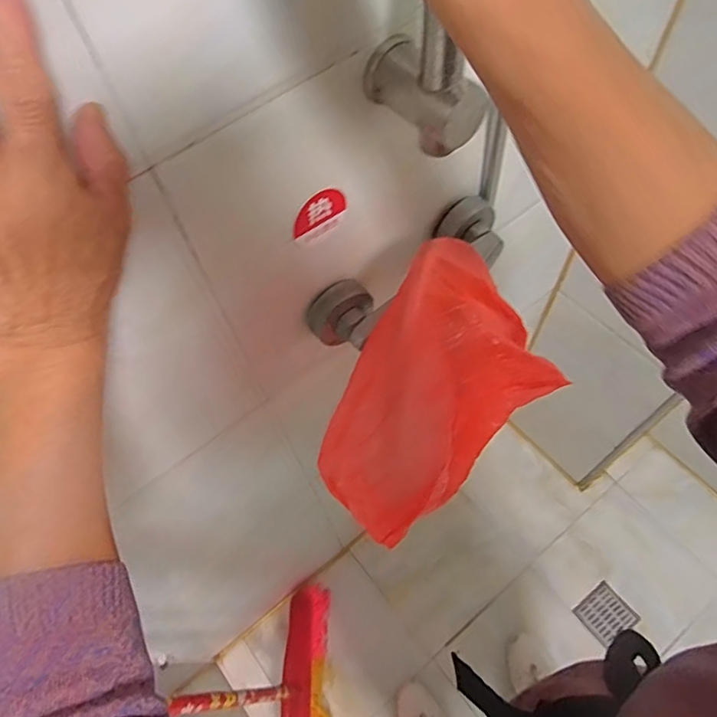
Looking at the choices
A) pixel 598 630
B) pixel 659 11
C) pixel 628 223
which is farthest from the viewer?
pixel 598 630

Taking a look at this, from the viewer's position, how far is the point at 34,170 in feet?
0.730

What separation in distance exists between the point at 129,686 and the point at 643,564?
1.273 metres

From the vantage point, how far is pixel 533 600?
1.209 meters

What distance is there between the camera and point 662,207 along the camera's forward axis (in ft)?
0.702

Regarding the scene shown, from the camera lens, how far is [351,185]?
417 mm

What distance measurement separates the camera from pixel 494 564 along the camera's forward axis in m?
1.274

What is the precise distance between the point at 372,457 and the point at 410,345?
3.77 inches

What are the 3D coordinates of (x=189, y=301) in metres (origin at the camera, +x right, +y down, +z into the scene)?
(-0.119, -0.040, 0.391)

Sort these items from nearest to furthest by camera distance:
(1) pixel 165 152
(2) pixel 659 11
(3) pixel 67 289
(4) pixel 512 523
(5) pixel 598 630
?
(3) pixel 67 289
(1) pixel 165 152
(2) pixel 659 11
(5) pixel 598 630
(4) pixel 512 523

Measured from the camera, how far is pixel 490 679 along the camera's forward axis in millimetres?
1073

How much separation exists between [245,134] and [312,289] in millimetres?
169

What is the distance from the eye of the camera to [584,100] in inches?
7.44

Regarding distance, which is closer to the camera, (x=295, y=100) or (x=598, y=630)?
(x=295, y=100)

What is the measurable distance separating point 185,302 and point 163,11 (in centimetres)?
18.6

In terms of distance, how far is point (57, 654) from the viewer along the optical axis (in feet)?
0.799

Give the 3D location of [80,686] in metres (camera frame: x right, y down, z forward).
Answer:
(-0.122, 0.144, 0.244)

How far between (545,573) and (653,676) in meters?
1.021

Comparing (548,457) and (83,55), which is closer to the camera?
(83,55)

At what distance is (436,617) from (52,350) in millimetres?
1132

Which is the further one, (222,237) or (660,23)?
(660,23)

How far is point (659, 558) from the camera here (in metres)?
1.249

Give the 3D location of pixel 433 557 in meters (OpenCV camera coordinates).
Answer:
(0.170, 0.449, 1.254)
